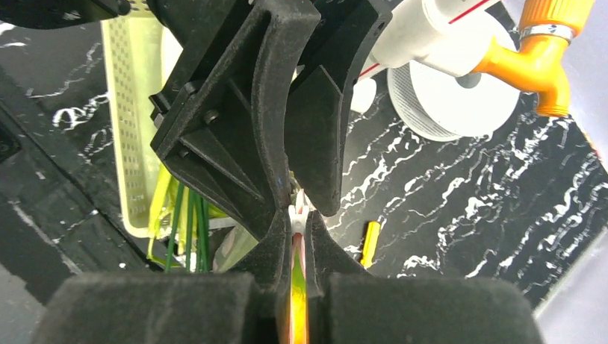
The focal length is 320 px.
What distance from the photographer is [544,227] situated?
1.967 ft

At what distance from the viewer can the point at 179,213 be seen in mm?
348

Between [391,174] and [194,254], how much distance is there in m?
0.32

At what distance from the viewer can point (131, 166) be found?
1.219 feet

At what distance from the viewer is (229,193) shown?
0.535 ft

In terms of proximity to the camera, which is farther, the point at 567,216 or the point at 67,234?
the point at 567,216

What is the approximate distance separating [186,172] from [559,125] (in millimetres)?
717

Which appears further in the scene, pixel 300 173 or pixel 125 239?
pixel 125 239

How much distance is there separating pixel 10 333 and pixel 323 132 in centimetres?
47.1

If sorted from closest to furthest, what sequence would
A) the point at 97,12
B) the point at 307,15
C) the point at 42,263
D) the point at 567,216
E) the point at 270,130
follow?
the point at 307,15, the point at 270,130, the point at 97,12, the point at 42,263, the point at 567,216

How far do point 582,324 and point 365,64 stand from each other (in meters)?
0.66

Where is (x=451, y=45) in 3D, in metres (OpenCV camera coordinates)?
(0.085, -0.073, 0.186)

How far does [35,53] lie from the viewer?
0.40 metres

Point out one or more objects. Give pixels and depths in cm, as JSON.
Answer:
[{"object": "orange tap", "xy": [543, 48], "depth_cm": 21.6}, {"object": "white roll", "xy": [446, 104], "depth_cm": 47.2}]

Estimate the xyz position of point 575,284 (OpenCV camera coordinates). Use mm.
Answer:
(524, 217, 616)

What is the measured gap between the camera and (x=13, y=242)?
388mm

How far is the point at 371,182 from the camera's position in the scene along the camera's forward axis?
0.51 meters

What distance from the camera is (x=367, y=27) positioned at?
5.93 inches
